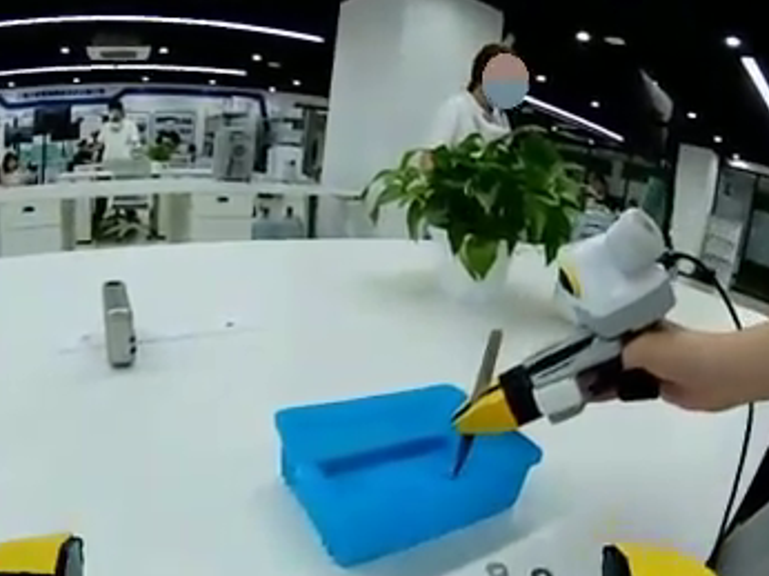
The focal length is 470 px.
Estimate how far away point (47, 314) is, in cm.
58.5
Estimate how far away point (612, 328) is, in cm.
26.8
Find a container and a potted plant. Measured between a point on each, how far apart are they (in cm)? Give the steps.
Container: pixel (370, 463), depth ≈ 36.4 cm
Potted plant: pixel (478, 196), depth ≈ 68.1 cm
Gap in the image plane ≈ 35.2 cm
Depth gap = 68.1 - 36.4 = 31.7 cm
Total distance = √(gap in the image plane² + depth gap²) = √(35.2² + 31.7²) = 47.4 cm
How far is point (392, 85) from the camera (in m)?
2.795
